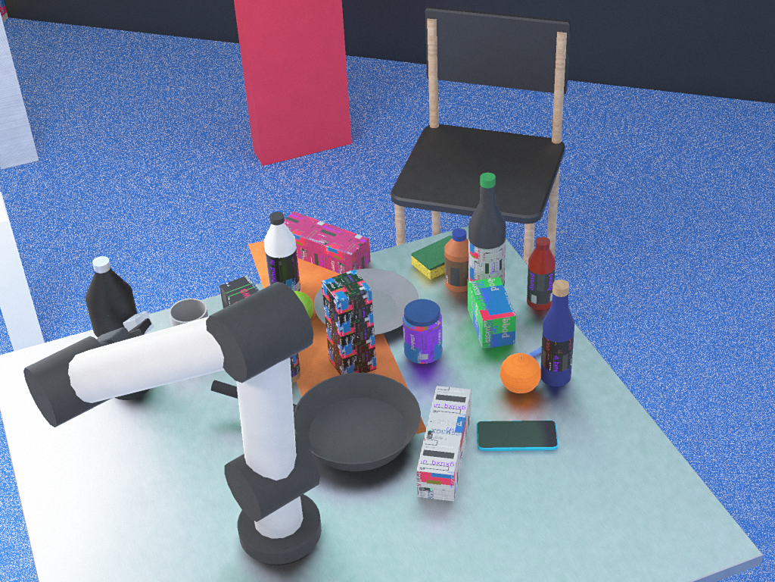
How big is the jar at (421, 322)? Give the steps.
Physical size ≈ 12.7 cm
Opposite edges: (421, 299), (423, 363)
Size in the image = sqrt((423 - 421)^2 + (363 - 299)^2) = 64 px
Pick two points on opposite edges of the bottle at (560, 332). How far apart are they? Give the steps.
Physical size ≈ 5.8 cm
Opposite edges: (543, 332), (574, 333)
Size in the image = sqrt((574 - 543)^2 + (333 - 332)^2) = 31 px
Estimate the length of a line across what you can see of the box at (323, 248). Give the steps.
Physical size ≈ 9.2 cm
Opposite edges: (318, 265), (332, 226)
Size in the image = sqrt((332 - 318)^2 + (265 - 226)^2) = 41 px
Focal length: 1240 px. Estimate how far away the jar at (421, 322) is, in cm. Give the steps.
Distance from the camera = focal length * physical size / size in the image = 1240 * 12.7 / 64 = 246.1 cm
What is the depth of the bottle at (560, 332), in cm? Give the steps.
Distance from the camera = focal length * physical size / size in the image = 1240 * 5.8 / 31 = 232.0 cm
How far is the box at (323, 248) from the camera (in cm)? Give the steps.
Distance from the camera = focal length * physical size / size in the image = 1240 * 9.2 / 41 = 278.2 cm
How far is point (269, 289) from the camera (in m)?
1.839
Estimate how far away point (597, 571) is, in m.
2.070
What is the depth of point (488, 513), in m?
2.177
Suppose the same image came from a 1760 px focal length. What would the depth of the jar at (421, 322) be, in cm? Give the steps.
Distance from the camera = focal length * physical size / size in the image = 1760 * 12.7 / 64 = 349.2 cm
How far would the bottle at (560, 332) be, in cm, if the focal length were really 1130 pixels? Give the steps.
Distance from the camera = focal length * physical size / size in the image = 1130 * 5.8 / 31 = 211.4 cm
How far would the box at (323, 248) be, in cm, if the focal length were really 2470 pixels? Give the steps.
Distance from the camera = focal length * physical size / size in the image = 2470 * 9.2 / 41 = 554.2 cm
